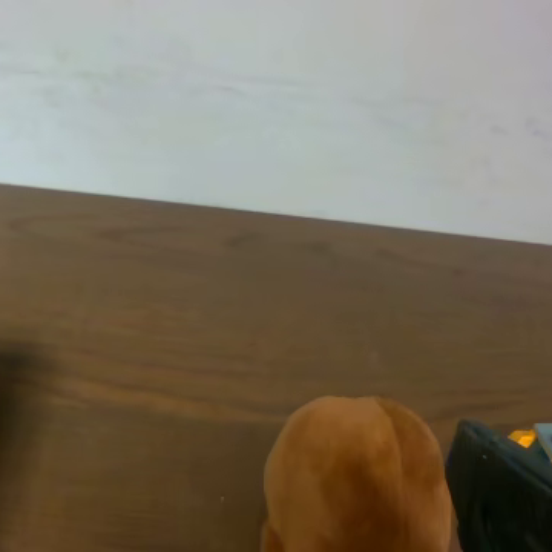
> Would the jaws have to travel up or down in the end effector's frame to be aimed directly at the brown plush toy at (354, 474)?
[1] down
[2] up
1
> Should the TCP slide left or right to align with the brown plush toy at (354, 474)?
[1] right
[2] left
1
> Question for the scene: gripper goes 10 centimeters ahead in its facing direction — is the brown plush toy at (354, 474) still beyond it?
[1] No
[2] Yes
1
